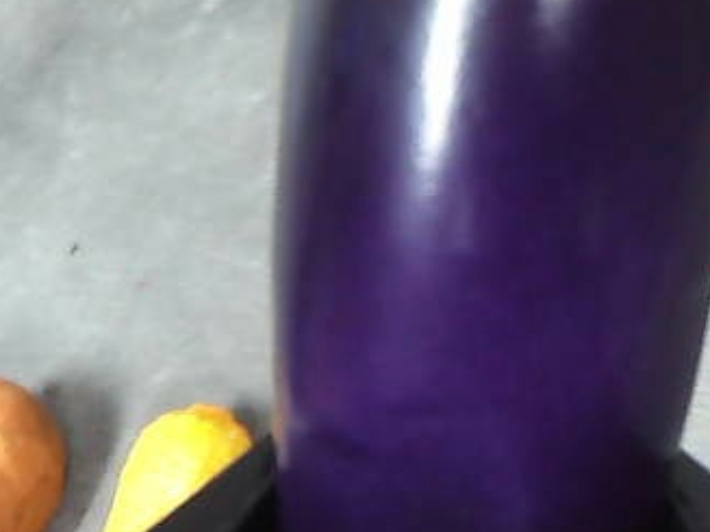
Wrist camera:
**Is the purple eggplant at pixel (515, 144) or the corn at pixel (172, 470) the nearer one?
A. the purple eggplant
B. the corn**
A. the purple eggplant

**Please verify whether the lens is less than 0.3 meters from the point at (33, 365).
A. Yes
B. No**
B. No

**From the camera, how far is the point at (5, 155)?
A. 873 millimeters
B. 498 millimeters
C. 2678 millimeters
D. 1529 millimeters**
B. 498 millimeters

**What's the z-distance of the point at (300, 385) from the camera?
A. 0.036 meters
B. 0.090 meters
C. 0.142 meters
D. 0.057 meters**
B. 0.090 meters

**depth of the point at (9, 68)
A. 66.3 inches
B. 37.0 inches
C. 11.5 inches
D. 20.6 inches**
D. 20.6 inches

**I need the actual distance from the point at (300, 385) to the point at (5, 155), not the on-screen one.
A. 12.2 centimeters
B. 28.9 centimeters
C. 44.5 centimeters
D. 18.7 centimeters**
C. 44.5 centimeters

